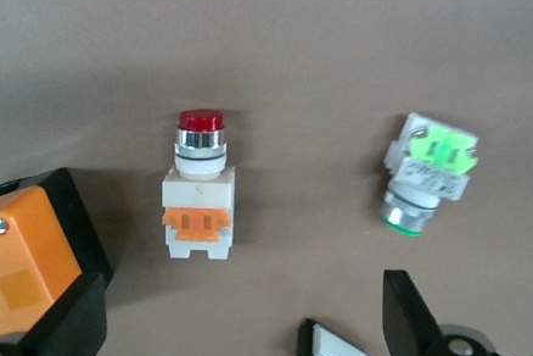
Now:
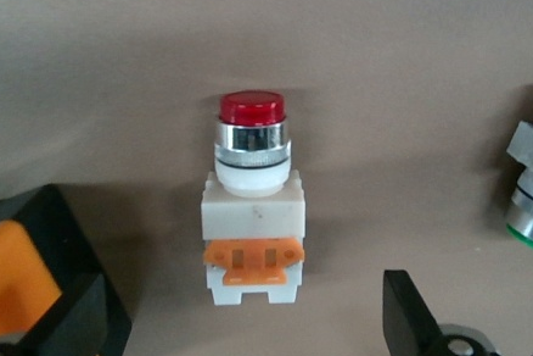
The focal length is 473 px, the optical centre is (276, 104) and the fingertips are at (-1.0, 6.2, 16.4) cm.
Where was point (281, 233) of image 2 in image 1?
[215, 205]
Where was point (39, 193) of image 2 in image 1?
[55, 172]
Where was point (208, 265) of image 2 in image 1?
[166, 226]
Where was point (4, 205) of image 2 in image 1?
[31, 179]
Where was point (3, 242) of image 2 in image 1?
[32, 196]
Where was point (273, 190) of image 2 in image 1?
[212, 176]
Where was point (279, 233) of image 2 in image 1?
[213, 205]
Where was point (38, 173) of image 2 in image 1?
[55, 159]
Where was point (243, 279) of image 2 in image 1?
[189, 237]
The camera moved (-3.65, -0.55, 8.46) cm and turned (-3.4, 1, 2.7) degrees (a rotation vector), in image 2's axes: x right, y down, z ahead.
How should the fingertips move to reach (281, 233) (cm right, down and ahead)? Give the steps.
Same point in image 1: (215, 205)
Lens distortion: small
With the camera's turn undone = (215, 205) rotated by (3.4, -1, -2.7) degrees = (211, 179)
Shift in x = 211 - 281 = -70 px
Pixels from centre = 211 - 276 = -65 px
Depth = (focal length * move right - pixels from centre * move ahead) / shift = (473 * (-3.65) - (-65) * 8.46) / (-70) = (-1726.45 - (-549.9)) / (-70) = -1176.55 / (-70) = 16.8 cm
Right of the camera = (x - centre x) * depth / focal length = (281 - 276) * 16.8 / 473 = 0.2 cm
Down from the camera = (y - centre y) * depth / focal length = (233 - 104) * 16.8 / 473 = 4.6 cm
Offset = (right, down, depth) - fingertips = (0.2, 4.6, 16.8) - (-1.0, 6.2, 16.4) = (1.2, -1.6, 0.4) cm
Would the fingertips close on that exact spot? maybe
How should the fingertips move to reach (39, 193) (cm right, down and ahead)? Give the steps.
Same point in image 1: (55, 172)
Lens distortion: small
With the camera's turn undone = (55, 172) rotated by (3.4, -1, -2.7) degrees = (49, 155)
Shift in y = 155 - 193 = -38 px
Pixels from centre = 155 - 104 = 51 px
Depth = (focal length * move down - pixels from centre * move ahead) / shift = (473 * (-0.55) - 51 * 8.46) / (-38) = (-260.15 - 431.46) / (-38) = -691.61 / (-38) = 18.2 cm
Right of the camera = (x - centre x) * depth / focal length = (39 - 276) * 18.2 / 473 = -9.1 cm
Down from the camera = (y - centre y) * depth / focal length = (193 - 104) * 18.2 / 473 = 3.4 cm
Offset = (right, down, depth) - fingertips = (-9.1, 3.4, 18.2) - (-1.0, 6.2, 16.4) = (-8.1, -2.8, 1.8) cm
Would the fingertips close on that exact spot? no
